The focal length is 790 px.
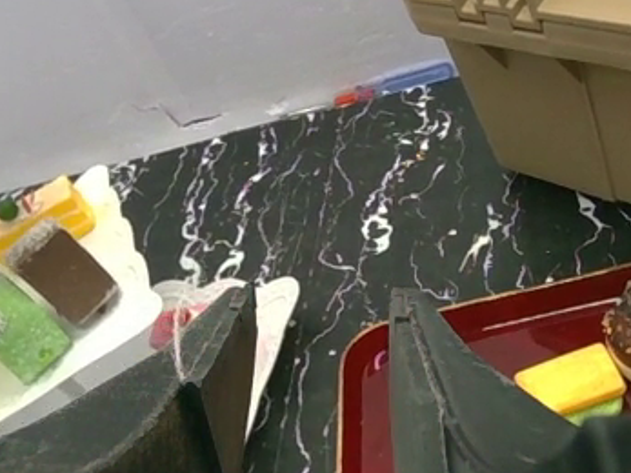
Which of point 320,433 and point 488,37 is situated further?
point 320,433

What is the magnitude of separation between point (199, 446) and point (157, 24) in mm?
727

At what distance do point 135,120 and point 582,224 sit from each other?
50.2 cm

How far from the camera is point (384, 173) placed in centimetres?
66.2

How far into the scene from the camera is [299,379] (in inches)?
21.58

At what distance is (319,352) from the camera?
0.558 metres

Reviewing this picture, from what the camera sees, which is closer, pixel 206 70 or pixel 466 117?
pixel 466 117

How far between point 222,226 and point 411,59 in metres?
0.237

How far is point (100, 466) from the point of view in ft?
0.218

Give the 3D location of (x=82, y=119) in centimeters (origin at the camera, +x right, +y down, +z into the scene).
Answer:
(-24.8, -12.6, 85.6)

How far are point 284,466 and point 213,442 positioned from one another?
16.89 inches

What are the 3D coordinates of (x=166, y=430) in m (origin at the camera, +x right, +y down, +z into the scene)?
(-0.015, 0.020, 0.083)

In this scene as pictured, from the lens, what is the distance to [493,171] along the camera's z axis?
607mm

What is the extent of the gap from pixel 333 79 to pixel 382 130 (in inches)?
3.96

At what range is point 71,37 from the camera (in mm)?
786

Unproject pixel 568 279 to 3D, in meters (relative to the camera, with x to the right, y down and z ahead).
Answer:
(0.158, 0.026, 0.484)

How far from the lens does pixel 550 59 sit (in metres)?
0.449

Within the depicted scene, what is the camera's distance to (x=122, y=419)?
8.6 centimetres

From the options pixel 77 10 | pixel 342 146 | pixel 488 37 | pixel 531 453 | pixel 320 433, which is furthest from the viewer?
pixel 77 10

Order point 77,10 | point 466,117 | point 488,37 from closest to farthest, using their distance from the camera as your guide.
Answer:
1. point 488,37
2. point 466,117
3. point 77,10

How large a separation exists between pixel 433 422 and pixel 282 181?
634 millimetres

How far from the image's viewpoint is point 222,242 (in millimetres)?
687

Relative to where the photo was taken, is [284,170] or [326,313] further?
[284,170]
